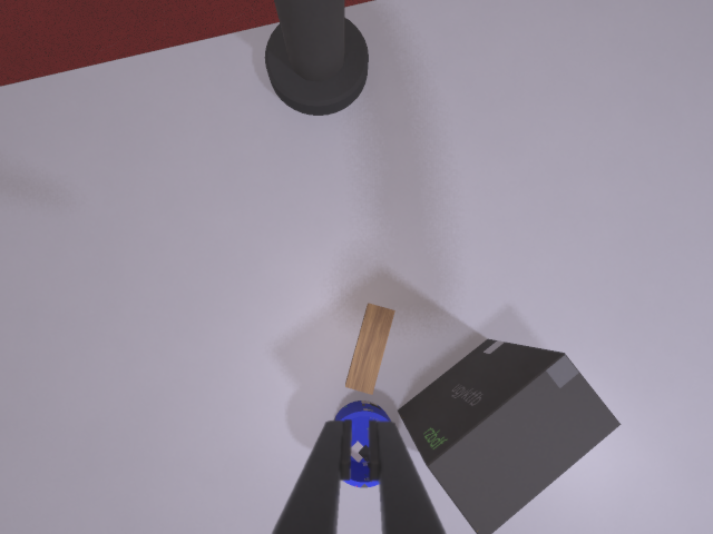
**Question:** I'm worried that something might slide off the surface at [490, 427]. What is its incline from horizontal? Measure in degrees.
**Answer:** 0 deg

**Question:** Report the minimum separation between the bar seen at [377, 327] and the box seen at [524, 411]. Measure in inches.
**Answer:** 1.0 in

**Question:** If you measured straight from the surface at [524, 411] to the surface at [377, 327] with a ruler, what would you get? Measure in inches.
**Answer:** 5.4 in

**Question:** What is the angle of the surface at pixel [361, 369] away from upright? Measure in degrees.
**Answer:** 90 deg

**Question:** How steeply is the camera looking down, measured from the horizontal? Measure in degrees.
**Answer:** 83 deg

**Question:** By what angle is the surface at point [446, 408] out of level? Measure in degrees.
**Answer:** 90 deg

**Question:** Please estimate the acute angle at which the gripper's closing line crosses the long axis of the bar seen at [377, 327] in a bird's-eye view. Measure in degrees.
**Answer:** 75 deg

